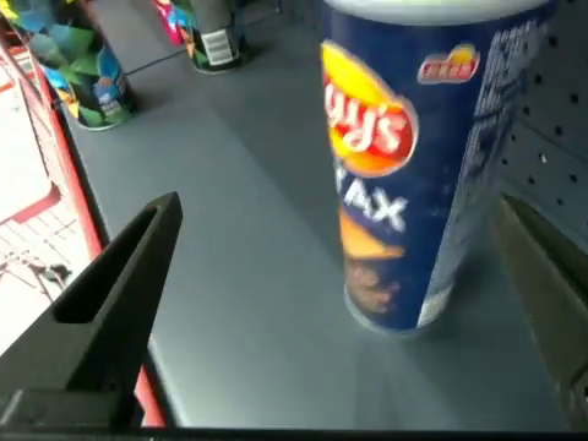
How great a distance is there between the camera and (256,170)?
0.348 meters

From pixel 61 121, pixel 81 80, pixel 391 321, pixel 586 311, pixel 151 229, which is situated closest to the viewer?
pixel 586 311

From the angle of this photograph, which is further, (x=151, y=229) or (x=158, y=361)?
(x=158, y=361)

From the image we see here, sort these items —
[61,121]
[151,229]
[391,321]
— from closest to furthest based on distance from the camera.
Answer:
[151,229] < [391,321] < [61,121]

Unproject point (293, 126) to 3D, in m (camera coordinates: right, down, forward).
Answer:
(0.000, -0.087, 0.378)

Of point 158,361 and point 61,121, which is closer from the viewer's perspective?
point 158,361

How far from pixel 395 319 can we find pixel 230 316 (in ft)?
0.351

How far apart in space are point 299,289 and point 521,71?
0.198 m

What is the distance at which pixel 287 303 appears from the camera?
10.69 inches

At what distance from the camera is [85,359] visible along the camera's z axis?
0.072 meters

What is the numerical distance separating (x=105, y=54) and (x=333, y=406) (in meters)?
0.348

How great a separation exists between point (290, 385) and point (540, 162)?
0.229 m

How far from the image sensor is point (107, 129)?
404mm

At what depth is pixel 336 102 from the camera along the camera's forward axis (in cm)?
13.1

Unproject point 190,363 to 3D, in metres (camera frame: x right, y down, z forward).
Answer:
(-0.064, 0.089, 0.253)

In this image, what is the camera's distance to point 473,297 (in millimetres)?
258

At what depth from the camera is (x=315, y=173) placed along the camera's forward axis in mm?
339

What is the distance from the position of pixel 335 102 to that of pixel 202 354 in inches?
7.42

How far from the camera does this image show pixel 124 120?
0.409 metres

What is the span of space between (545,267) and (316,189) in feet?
0.788

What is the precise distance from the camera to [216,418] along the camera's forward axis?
9.19 inches

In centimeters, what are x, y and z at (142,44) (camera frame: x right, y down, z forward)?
(-18.7, -21.8, 50.5)
